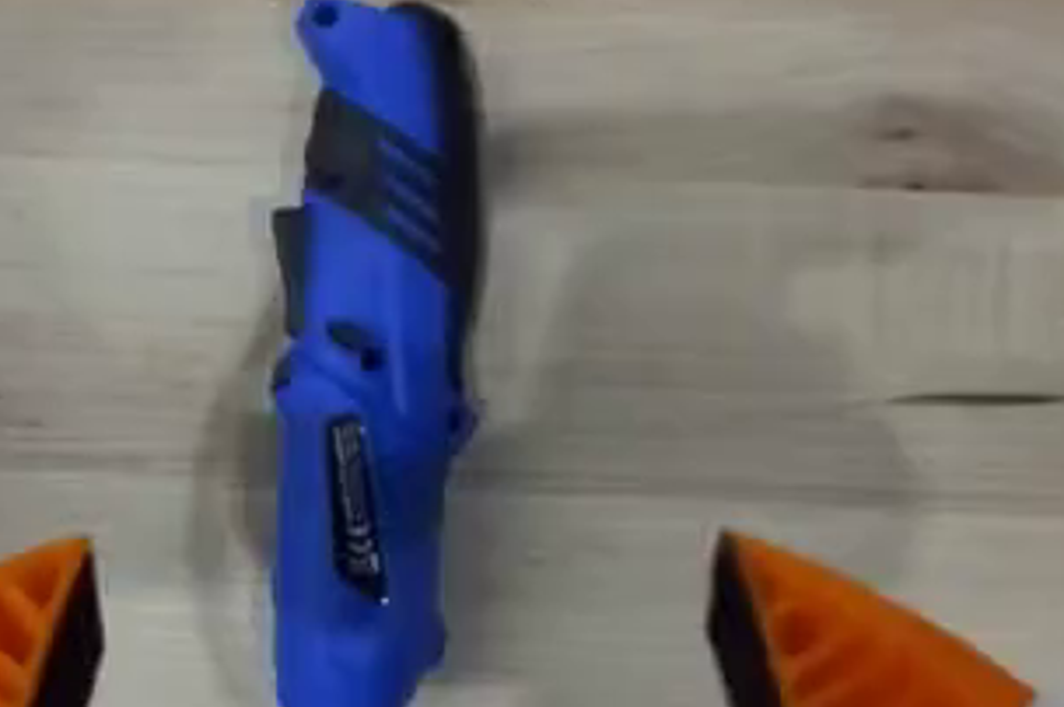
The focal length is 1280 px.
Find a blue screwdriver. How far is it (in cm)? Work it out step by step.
Pixel: (379, 232)
Edges: (278, 409), (470, 409)
Size in pixels = 470 - 278 = 192 px
Physical size ≈ 5.2 cm
Distance = focal length * physical size / size in pixels = 1280 * 5.2 / 192 = 34.7 cm
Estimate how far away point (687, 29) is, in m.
0.356
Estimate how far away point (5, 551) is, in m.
0.384
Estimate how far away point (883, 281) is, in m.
0.366
